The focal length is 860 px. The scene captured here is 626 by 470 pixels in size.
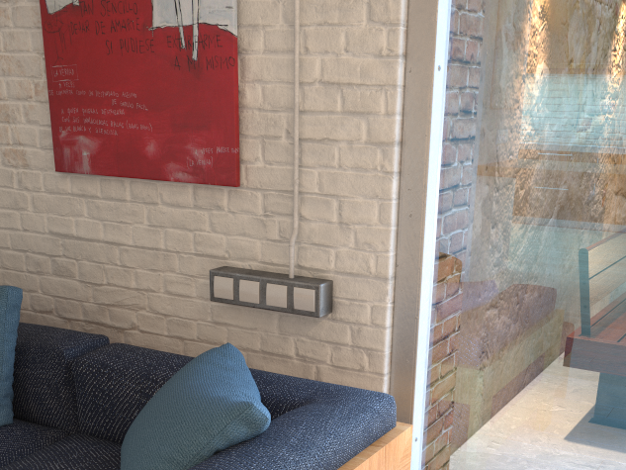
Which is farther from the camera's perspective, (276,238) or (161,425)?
(276,238)

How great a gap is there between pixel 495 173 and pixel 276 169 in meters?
0.66

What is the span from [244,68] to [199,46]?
0.15 metres

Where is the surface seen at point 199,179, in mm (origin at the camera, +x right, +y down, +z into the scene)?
(-351, -162, 2799)

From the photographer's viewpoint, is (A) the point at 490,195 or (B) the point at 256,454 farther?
(A) the point at 490,195

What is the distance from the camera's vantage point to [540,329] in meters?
2.44

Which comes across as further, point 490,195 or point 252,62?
point 252,62

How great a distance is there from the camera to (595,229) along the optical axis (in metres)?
2.33

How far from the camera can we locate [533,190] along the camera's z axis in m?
2.41

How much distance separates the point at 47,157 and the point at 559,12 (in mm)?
1760

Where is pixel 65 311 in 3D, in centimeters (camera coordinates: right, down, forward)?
(-91, 28, 322)

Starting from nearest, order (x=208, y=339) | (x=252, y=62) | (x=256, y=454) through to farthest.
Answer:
(x=256, y=454) < (x=252, y=62) < (x=208, y=339)

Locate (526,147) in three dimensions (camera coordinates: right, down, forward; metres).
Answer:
(0.57, -0.23, 2.41)

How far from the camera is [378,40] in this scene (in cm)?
249

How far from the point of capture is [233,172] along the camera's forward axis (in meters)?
2.73

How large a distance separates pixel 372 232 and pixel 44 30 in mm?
1296

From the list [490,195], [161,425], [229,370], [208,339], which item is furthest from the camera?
[208,339]

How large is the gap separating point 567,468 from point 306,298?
923 millimetres

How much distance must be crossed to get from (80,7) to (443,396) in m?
1.65

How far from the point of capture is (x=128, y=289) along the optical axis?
3055mm

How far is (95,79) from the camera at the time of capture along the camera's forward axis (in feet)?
9.68

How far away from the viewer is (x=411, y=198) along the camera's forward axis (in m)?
2.52

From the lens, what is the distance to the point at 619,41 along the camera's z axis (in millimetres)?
2270
